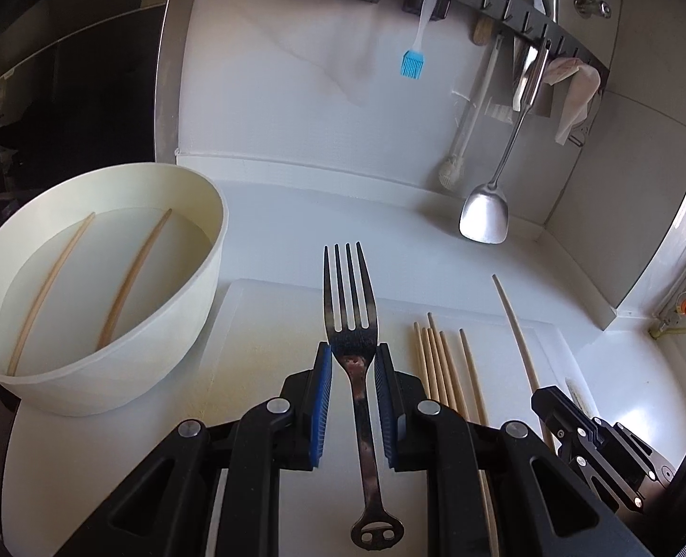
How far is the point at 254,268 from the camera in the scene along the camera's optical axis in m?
0.28

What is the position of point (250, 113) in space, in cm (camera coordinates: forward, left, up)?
(37.9, 14.4, 25.3)

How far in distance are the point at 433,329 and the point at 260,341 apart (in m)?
0.15

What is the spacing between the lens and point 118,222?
0.26 meters

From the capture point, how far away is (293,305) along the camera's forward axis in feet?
0.81

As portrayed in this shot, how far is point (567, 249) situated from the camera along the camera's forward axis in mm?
459

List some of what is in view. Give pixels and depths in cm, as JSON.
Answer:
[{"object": "white cutting board", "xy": [268, 331], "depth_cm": 22.1}, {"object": "white bowl", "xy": [116, 355], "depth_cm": 11.2}, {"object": "metal fork", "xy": [355, 344], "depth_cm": 12.5}]

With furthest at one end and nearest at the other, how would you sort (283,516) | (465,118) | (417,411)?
(465,118) > (283,516) > (417,411)

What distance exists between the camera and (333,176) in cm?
44.8

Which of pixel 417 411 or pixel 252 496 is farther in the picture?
pixel 417 411

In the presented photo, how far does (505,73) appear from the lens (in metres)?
0.33

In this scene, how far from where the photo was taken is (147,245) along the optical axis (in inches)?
9.41

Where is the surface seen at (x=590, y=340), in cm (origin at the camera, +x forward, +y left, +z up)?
(31.7, -37.6, -9.5)

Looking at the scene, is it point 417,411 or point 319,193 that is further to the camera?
point 319,193

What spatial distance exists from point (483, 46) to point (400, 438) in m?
0.51

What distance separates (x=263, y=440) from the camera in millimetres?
61

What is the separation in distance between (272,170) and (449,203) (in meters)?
0.31

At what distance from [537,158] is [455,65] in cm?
24.3
